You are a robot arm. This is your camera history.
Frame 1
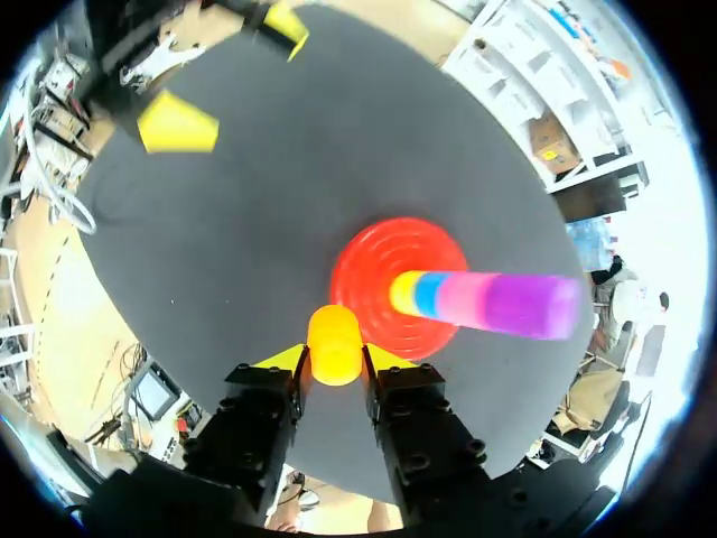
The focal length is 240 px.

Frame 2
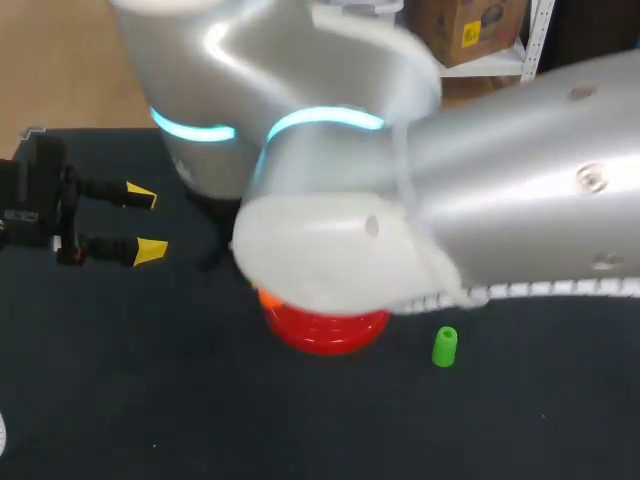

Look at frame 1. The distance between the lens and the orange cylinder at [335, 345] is 103 millimetres.
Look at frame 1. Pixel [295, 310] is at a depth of 259 millimetres.
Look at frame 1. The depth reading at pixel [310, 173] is 268 millimetres.
